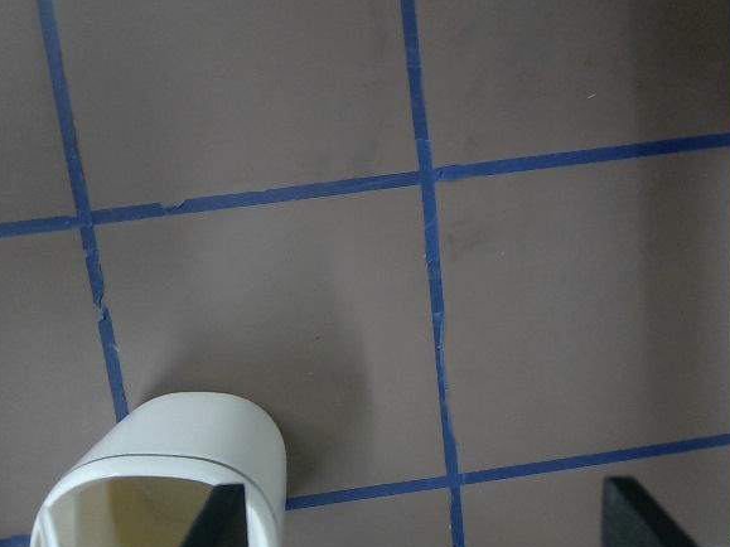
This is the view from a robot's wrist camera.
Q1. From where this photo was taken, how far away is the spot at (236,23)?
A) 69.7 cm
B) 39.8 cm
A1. B

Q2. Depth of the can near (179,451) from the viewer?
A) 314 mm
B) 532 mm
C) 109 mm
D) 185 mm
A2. A

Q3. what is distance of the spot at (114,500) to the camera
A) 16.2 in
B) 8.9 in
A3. A

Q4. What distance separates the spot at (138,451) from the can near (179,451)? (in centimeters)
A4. 2.1 cm

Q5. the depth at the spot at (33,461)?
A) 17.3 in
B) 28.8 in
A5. A

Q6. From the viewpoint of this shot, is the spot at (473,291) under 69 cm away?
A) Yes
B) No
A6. A

